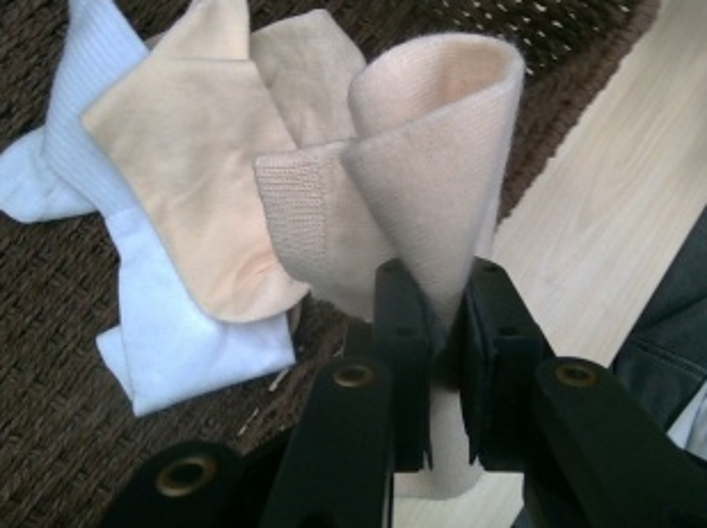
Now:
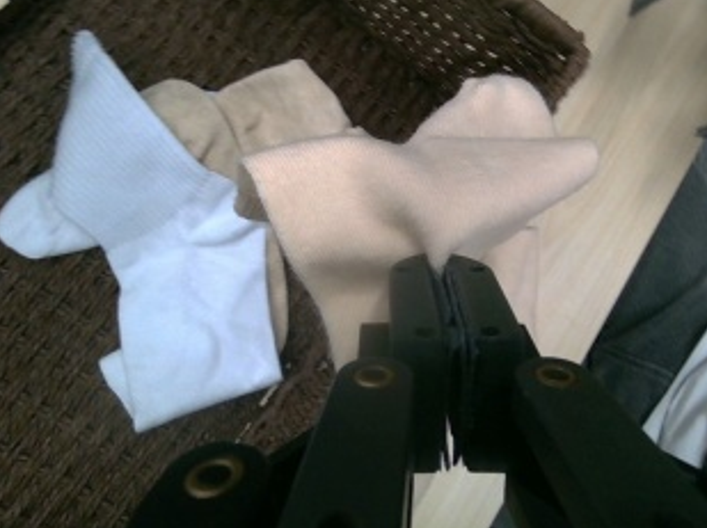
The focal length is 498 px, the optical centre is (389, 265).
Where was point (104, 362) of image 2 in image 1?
[101, 338]
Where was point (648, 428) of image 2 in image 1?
[678, 427]
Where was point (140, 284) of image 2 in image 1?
[141, 255]
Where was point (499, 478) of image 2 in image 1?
[518, 478]
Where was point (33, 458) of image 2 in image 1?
[24, 439]
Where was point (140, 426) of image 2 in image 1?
[139, 409]
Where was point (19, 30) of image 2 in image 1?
out of view
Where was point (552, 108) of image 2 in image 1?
[615, 66]
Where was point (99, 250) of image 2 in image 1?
[98, 216]
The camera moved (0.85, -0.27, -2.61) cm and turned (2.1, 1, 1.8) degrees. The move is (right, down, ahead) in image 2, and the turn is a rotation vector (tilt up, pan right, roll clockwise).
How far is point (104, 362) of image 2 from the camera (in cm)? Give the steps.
Match in image 1: (101, 338)
Lens distortion: small
Corrected for the turn = (101, 338) rotated by (-2.1, -1, -1.8) degrees = (90, 367)
Disparity in x = 90 - 104 = -14 px
Pixels from centre = 90 - 389 = -299 px
Depth = (focal length * move right - pixels from centre * move ahead) / disparity = (498 * 0.85 - (-299) * (-2.61)) / (-14) = (423.3 - 780.39) / (-14) = -357.09 / (-14) = 25.5 cm
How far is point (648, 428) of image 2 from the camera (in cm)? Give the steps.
Match in image 1: (678, 427)
Lens distortion: small
Corrected for the turn = (678, 427) rotated by (-2.1, -1, -1.8) degrees = (675, 437)
Disparity in x = 675 - 648 = 27 px
Pixels from centre = 675 - 389 = 286 px
Depth = (focal length * move right - pixels from centre * move ahead) / disparity = (498 * 0.85 - 286 * (-2.61)) / 27 = (423.3 - (-746.46)) / 27 = 1169.76 / 27 = 43.3 cm
